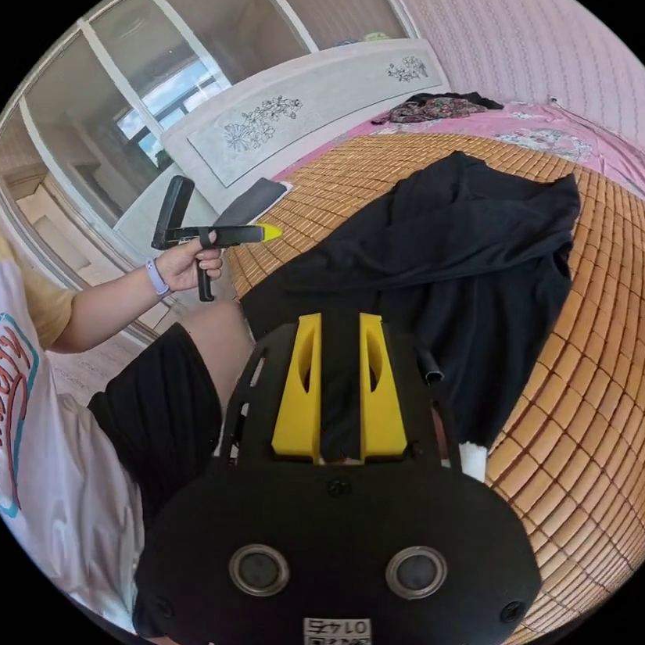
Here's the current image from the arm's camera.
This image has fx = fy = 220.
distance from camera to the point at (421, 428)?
2.4 inches
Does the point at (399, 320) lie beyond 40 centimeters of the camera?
no
